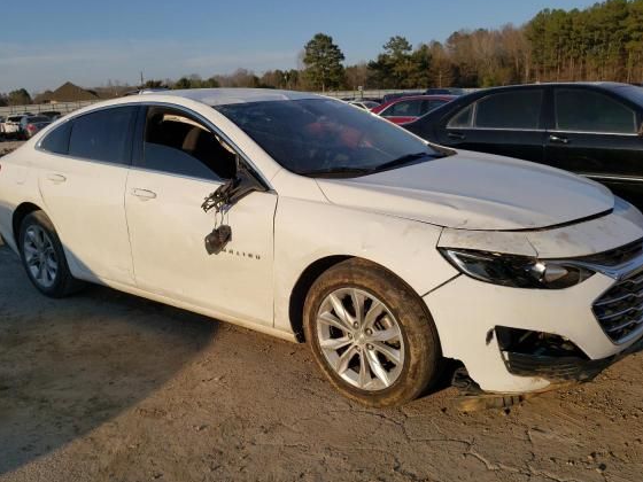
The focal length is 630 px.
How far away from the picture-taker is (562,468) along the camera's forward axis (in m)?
2.62

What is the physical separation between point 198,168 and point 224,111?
384 mm

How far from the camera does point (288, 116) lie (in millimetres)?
4018

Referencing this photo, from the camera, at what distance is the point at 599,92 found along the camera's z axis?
632 centimetres

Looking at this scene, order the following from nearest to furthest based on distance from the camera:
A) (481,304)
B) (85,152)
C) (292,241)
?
1. (481,304)
2. (292,241)
3. (85,152)

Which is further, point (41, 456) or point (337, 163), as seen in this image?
point (337, 163)

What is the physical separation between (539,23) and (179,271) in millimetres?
79511

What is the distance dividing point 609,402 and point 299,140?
86.0 inches

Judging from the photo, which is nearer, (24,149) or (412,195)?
(412,195)

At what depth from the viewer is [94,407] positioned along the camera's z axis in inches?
131

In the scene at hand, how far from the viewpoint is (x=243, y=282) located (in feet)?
11.5

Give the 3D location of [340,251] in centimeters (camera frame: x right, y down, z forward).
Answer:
(9, 5, 308)

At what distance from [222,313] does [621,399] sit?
7.18 feet

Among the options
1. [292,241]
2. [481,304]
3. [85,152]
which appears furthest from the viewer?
[85,152]

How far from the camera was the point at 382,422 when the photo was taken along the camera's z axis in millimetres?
3028

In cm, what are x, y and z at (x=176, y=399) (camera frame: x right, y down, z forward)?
(-78, 86, 338)

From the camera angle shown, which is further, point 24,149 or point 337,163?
point 24,149

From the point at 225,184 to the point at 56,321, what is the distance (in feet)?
6.59

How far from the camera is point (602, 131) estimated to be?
628cm

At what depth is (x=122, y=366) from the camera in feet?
12.6

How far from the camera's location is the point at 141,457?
2.87 m

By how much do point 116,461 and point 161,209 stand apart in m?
1.57

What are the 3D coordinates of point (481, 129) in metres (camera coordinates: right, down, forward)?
(1.78, -1.24, 7.05)
